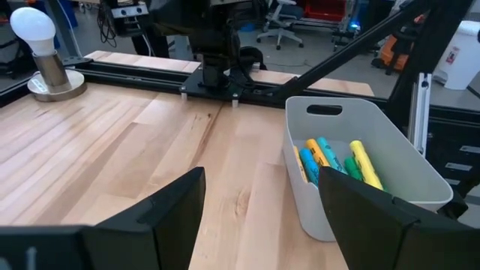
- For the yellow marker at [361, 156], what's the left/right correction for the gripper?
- 15.6 centimeters right
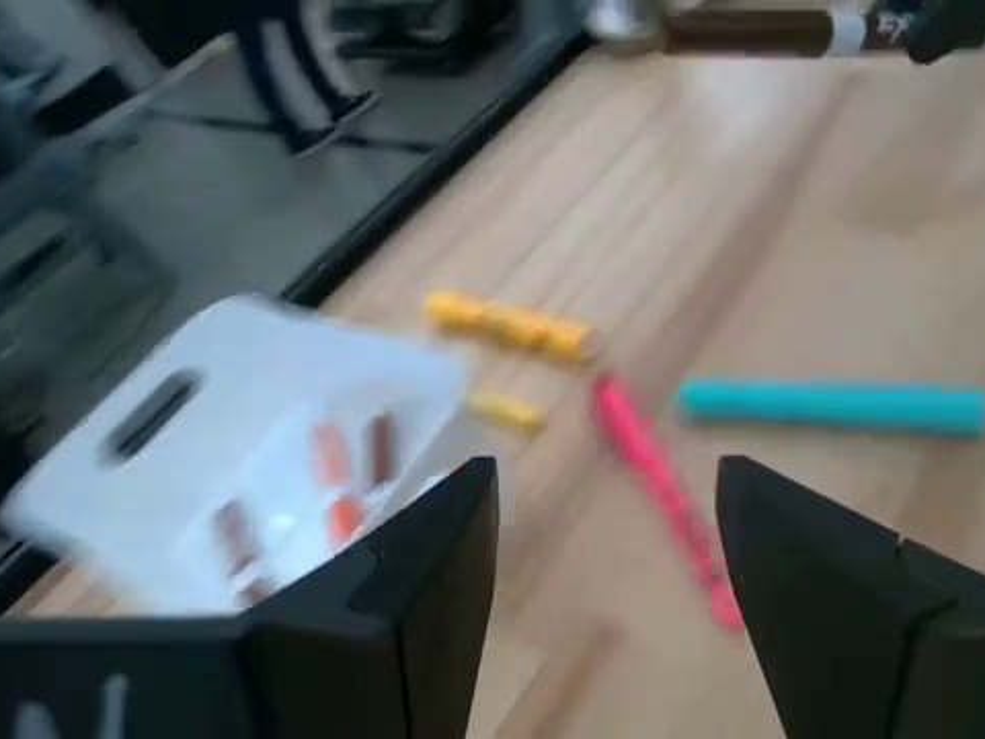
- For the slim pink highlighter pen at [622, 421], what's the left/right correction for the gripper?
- 2.1 centimeters right
